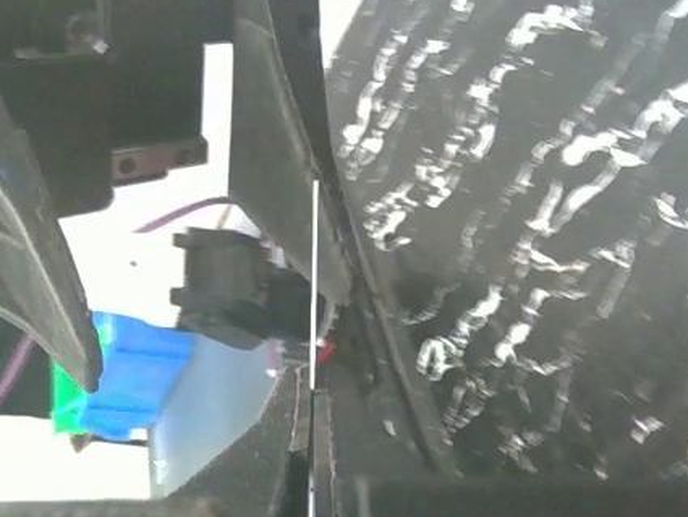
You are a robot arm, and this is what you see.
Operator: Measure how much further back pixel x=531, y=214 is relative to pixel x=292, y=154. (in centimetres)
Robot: approx. 23.1 cm
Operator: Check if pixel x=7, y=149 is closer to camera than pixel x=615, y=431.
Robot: yep
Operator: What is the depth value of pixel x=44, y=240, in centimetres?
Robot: approx. 15.5 cm
